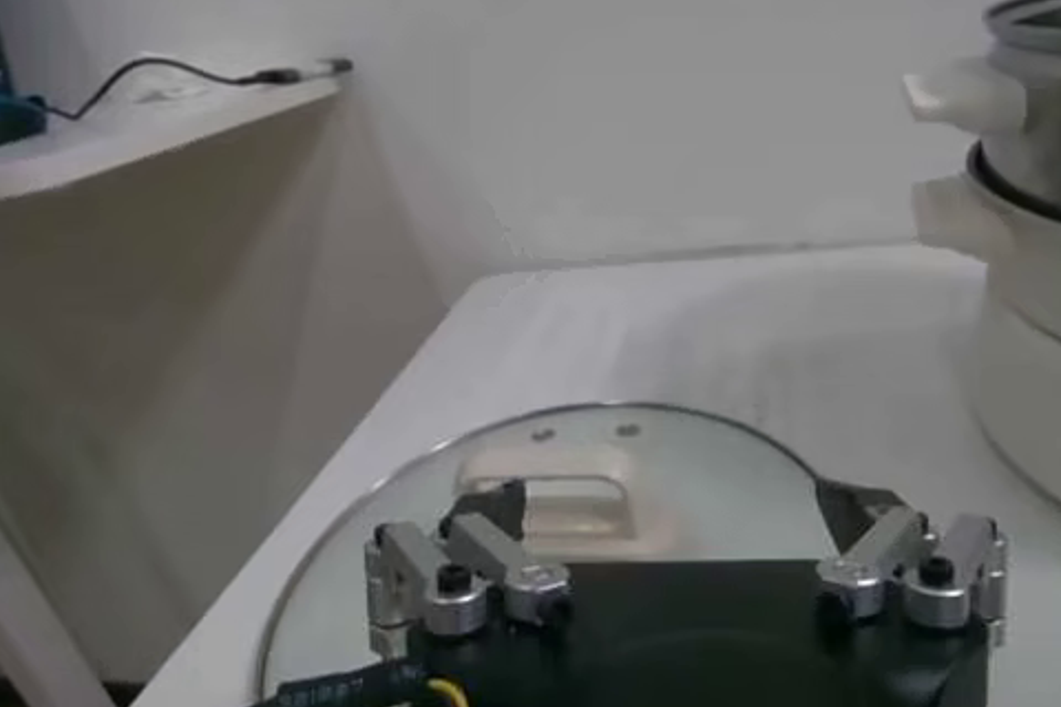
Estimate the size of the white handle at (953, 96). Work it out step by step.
Physical size ≈ 4.8 cm
Endpoints: (907, 96), (1024, 96)
Size in the image = 1024 − 907 = 117 px
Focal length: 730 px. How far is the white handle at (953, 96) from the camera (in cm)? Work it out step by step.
Distance from the camera = focal length × physical size / size in the image = 730 × 4.8 / 117 = 29.9 cm
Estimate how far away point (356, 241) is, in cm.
74.8
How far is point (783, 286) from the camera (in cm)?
62.4
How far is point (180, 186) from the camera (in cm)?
74.4
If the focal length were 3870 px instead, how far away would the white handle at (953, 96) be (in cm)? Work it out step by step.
Distance from the camera = focal length × physical size / size in the image = 3870 × 4.8 / 117 = 158.8 cm
